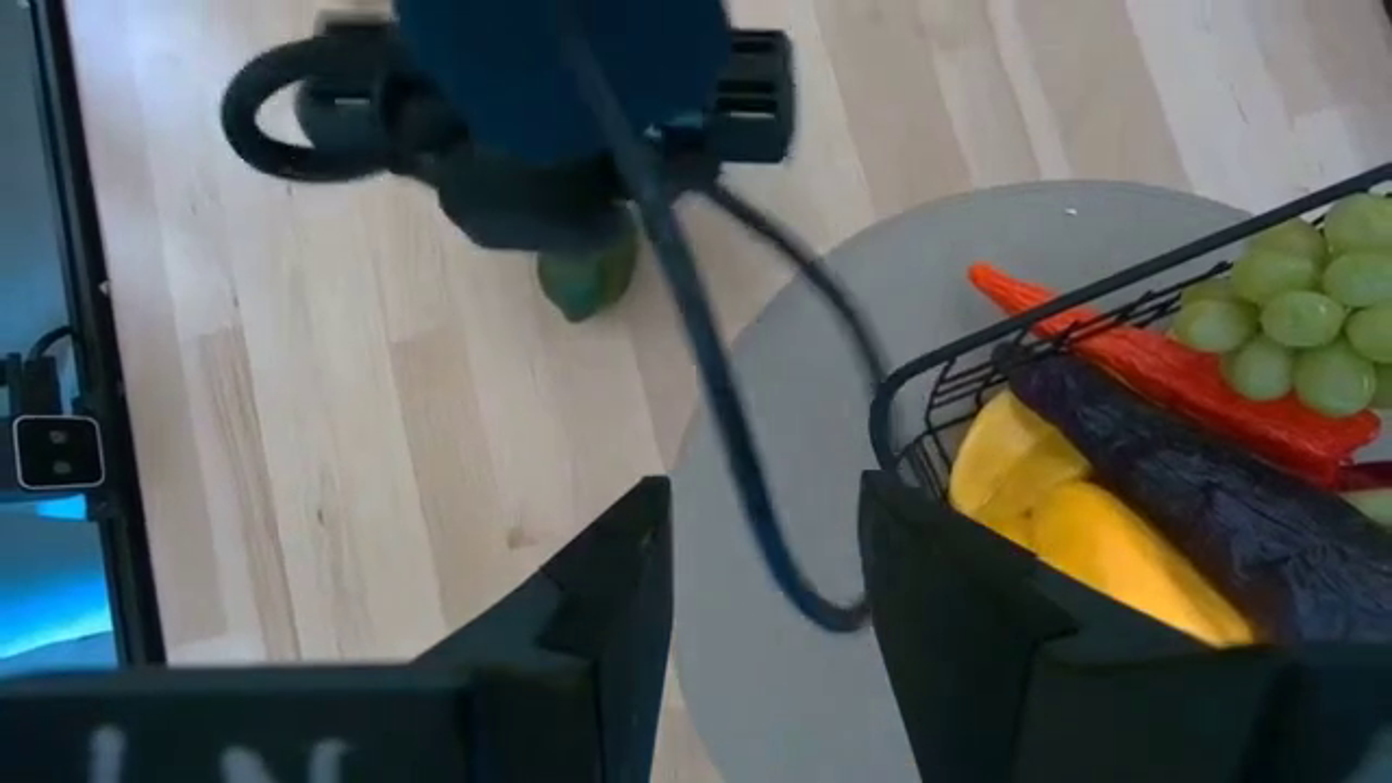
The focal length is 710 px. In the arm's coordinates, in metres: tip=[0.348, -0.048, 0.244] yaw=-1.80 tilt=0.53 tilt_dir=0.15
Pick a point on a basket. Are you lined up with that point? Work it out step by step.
Basket: pixel (949, 403)
Going straight down, the gripper lands at: (818, 486)
Gap right in the image ~ 0.063 m
Gap up in the image ~ 0.039 m
Image right, in the arm's axes = (cos(yaw), sin(yaw)) = (cos(-1.80), sin(-1.80)) = (-0.227, -0.974)
Image up, in the arm's axes = (-sin(yaw), cos(yaw)) = (0.974, -0.227)
Move = gap right * image right + gap up * image up = 0.063 * (-0.227, -0.974) + 0.039 * (0.974, -0.227) = (0.024, -0.070) m
Target = tip + move = (0.348, -0.048) + (0.024, -0.070) = (0.372, -0.118) m
Length of the move = sqrt(0.024**2 + (-0.070)**2) = 0.074 m
Lined up (within 0.02 m)? 0.074 >= 0.02, so no
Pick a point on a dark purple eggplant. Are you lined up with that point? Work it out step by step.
Dark purple eggplant: pixel (1273, 536)
Going straight down, the gripper lands at: (818, 486)
Gap right in the image ~ 0.134 m
Gap up in the image ~ -0.013 m
Image right, in the arm's axes = (cos(yaw), sin(yaw)) = (cos(-1.80), sin(-1.80)) = (-0.227, -0.974)
Image up, in the arm's axes = (-sin(yaw), cos(yaw)) = (0.974, -0.227)
Move = gap right * image right + gap up * image up = 0.134 * (-0.227, -0.974) + (-0.013) * (0.974, -0.227) = (-0.043, -0.128) m
Target = tip + move = (0.348, -0.048) + (-0.043, -0.128) = (0.305, -0.176) m
Length of the move = sqrt((-0.043)**2 + (-0.128)**2) = 0.135 m
Lined up (within 0.02 m)? 0.135 >= 0.02, so no
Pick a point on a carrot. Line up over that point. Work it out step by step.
Carrot: pixel (1301, 442)
Going straight down, the gripper lands at: (818, 486)
Gap right in the image ~ 0.160 m
Gap up in the image ~ 0.015 m
Image right, in the arm's axes = (cos(yaw), sin(yaw)) = (cos(-1.80), sin(-1.80)) = (-0.227, -0.974)
Image up, in the arm's axes = (-sin(yaw), cos(yaw)) = (0.974, -0.227)
Move = gap right * image right + gap up * image up = 0.160 * (-0.227, -0.974) + 0.015 * (0.974, -0.227) = (-0.022, -0.159) m
Target = tip + move = (0.348, -0.048) + (-0.022, -0.159) = (0.326, -0.207) m
Length of the move = sqrt((-0.022)**2 + (-0.159)**2) = 0.161 m
Lined up to begin with (within 0.02 m)? 0.161 >= 0.02, so no
